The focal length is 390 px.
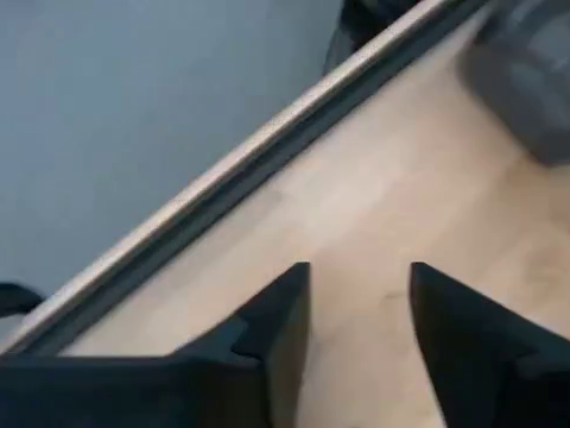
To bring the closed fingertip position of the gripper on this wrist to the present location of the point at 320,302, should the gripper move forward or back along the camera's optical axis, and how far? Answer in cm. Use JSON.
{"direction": "forward", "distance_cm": 16.8}

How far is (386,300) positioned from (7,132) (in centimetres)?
128.0

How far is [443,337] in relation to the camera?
0.265ft

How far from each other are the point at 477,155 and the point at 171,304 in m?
0.254

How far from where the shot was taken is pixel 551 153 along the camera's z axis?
0.265 metres

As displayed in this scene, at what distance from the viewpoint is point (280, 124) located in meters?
0.271

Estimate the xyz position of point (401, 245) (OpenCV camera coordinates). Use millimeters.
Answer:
(88, 23, 281)

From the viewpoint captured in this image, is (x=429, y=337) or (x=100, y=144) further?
(x=100, y=144)

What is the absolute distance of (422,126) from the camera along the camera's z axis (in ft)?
0.950

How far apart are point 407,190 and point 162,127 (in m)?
1.040

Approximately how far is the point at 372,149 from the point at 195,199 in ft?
0.438

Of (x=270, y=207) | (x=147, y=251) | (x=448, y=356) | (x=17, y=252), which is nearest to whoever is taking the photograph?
(x=448, y=356)

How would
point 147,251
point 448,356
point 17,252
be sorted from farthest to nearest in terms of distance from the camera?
point 17,252
point 147,251
point 448,356

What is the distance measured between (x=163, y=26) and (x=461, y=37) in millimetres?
1139

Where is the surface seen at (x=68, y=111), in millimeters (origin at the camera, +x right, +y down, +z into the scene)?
(-628, -300, 1188)

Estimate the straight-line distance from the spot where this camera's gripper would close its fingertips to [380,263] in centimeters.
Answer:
17.9

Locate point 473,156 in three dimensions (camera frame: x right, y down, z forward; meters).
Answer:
(0.148, -0.045, 0.288)

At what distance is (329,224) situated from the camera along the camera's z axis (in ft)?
0.923

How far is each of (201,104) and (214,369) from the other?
4.048 feet

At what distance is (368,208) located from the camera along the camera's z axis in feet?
0.928

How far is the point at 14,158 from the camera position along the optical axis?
116.6 centimetres

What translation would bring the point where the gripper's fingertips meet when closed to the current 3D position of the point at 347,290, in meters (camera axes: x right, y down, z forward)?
(0.025, 0.035, 0.169)

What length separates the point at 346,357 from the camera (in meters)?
0.272

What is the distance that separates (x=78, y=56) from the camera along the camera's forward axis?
47.46 inches

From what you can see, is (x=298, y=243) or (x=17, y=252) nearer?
(x=298, y=243)

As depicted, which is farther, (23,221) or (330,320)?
(23,221)

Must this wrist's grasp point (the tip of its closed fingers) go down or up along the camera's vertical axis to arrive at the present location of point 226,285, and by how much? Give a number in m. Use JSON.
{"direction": "down", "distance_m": 0.030}
